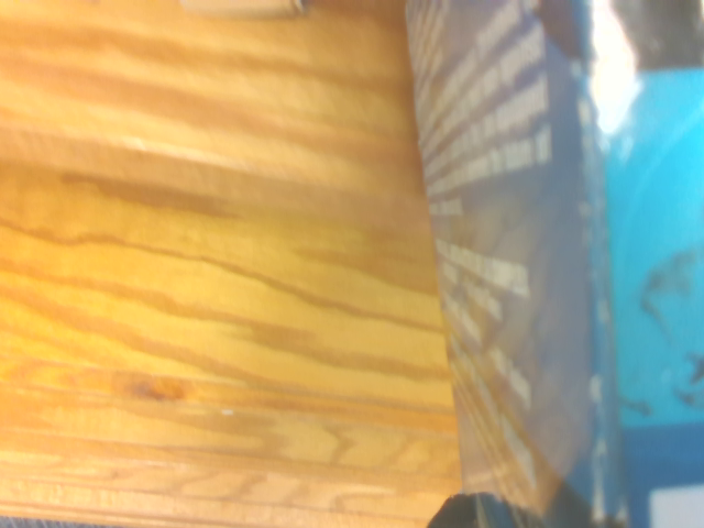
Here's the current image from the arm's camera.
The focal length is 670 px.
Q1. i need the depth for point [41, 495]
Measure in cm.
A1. 39.5 cm.

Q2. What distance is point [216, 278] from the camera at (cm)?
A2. 46.5 cm.

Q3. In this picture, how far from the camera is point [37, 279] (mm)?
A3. 440 mm.

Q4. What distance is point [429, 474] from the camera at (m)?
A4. 0.451 m.

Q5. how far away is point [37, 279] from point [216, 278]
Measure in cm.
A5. 11.3 cm.

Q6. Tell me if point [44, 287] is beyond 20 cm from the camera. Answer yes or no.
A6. Yes.

